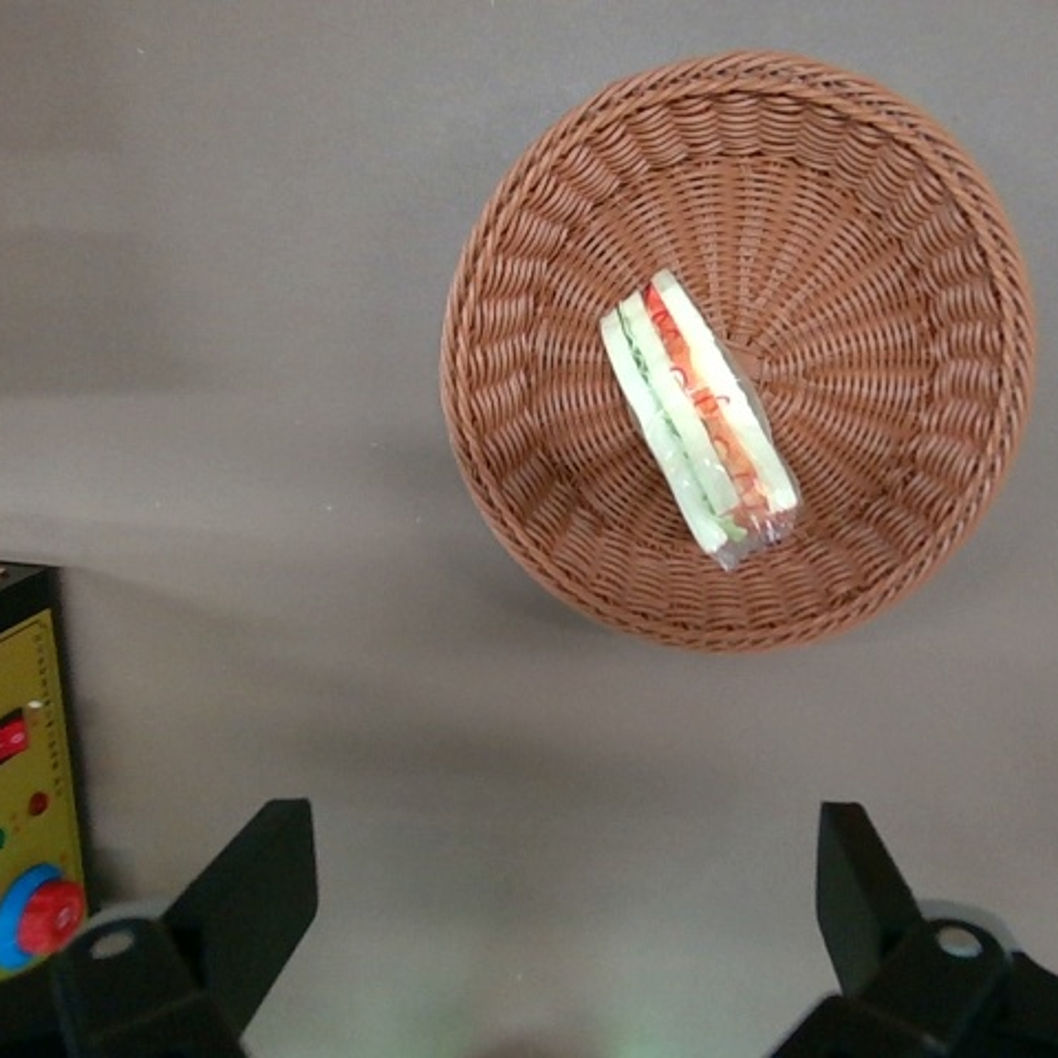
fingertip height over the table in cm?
34.5 centimetres

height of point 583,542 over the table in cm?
2.8 centimetres

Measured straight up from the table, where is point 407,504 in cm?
0.0 centimetres

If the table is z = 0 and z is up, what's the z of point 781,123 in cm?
3.6 centimetres

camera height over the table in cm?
48.6 centimetres

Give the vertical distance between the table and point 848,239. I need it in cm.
1.7 centimetres

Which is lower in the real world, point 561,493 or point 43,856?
point 561,493

